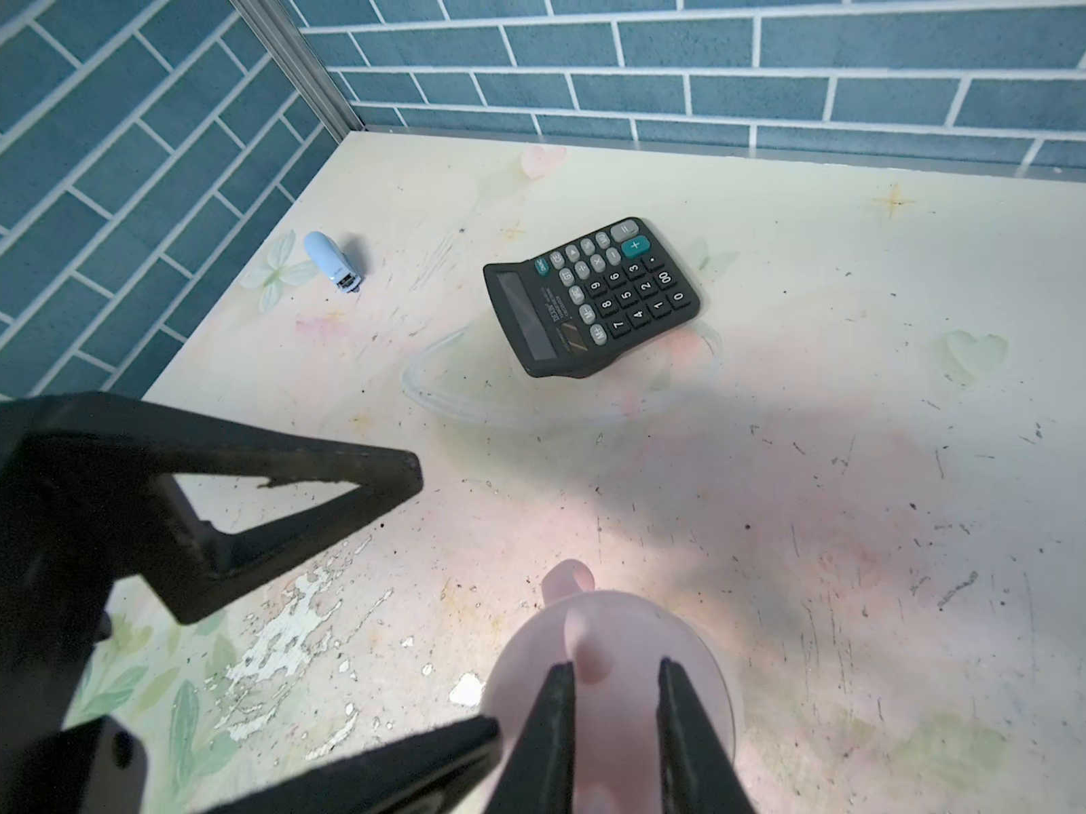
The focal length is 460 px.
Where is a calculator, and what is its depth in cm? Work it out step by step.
Position in the image: (592, 298)
Edges: (504, 331), (682, 271)
Size in pixels = sqrt((682 - 504)^2 + (331 - 271)^2) = 188 px
Real size: about 14.7 cm
Distance = focal length * real size / size in pixels = 460 * 14.7 / 188 = 36.0 cm
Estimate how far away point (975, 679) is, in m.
0.23
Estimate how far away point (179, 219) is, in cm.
50.8
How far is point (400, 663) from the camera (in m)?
0.30
